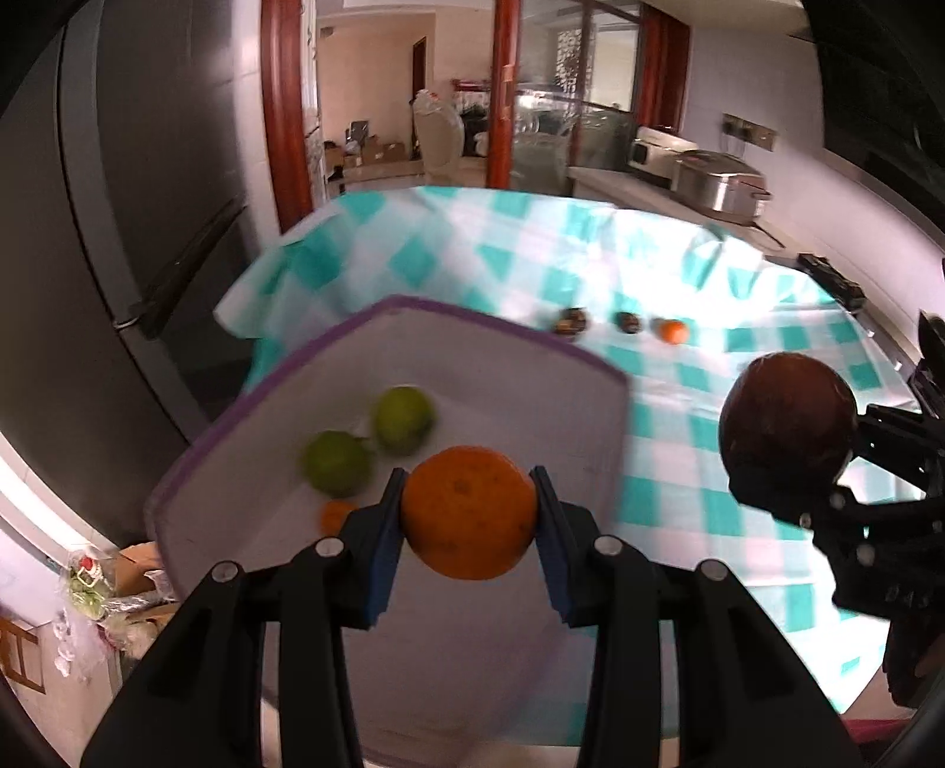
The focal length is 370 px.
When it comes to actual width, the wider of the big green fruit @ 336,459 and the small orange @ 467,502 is the big green fruit.
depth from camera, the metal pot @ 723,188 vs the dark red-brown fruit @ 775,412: farther
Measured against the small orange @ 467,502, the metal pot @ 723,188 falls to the right in the image.
